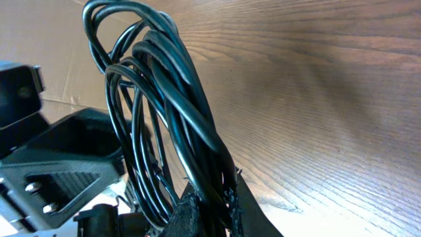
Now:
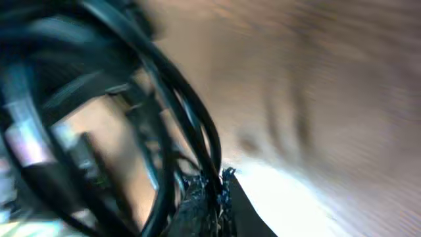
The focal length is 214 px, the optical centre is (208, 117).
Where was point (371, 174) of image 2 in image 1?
[344, 155]
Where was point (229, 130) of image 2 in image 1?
[234, 146]
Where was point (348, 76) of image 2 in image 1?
[309, 78]
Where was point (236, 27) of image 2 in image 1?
[224, 62]
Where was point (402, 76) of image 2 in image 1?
[346, 67]
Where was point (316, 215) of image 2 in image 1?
[311, 203]
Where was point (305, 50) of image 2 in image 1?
[274, 66]
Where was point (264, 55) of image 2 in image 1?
[247, 78]
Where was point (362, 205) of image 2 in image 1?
[343, 184]
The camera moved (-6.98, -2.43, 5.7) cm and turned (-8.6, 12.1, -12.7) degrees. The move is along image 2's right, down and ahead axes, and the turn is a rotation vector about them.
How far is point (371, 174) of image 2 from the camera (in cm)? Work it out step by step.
Match in image 1: (344, 155)
Lens distortion: small
Without the rotation = (344, 155) rotated by (8.6, -12.1, 12.7) degrees = (279, 141)
Disparity in x = 279 - 371 = -92 px
Pixels from centre = 279 - 208 = 71 px
Depth = (focal length * move right - pixels from centre * move ahead) / disparity = (214 * (-6.98) - 71 * 5.7) / (-92) = (-1493.72 - 404.7) / (-92) = -1898.42 / (-92) = 20.6 cm
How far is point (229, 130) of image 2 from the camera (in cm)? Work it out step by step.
Match in image 1: (234, 146)
Lens distortion: small
Without the rotation = (234, 146) rotated by (8.6, -12.1, 12.7) degrees = (185, 114)
Disparity in x = 185 - 229 = -44 px
Pixels from centre = 185 - 208 = -23 px
Depth = (focal length * move right - pixels from centre * move ahead) / disparity = (214 * (-6.98) - (-23) * 5.7) / (-44) = (-1493.72 - (-131.1)) / (-44) = -1362.62 / (-44) = 31.0 cm
